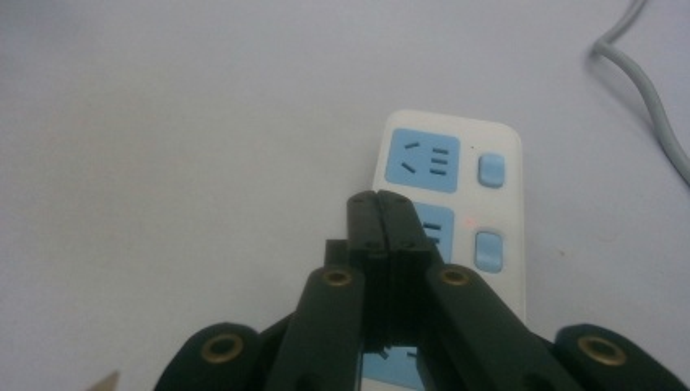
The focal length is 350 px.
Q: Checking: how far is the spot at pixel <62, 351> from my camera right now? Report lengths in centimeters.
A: about 16.1 centimeters
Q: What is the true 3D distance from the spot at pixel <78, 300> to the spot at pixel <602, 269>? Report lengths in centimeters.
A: about 26.2 centimeters
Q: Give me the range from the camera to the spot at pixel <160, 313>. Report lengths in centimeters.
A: about 16.9 centimeters
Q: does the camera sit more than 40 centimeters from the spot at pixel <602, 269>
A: no
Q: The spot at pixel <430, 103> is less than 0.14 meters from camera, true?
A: no
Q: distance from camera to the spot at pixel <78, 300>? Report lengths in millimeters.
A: about 171 millimeters
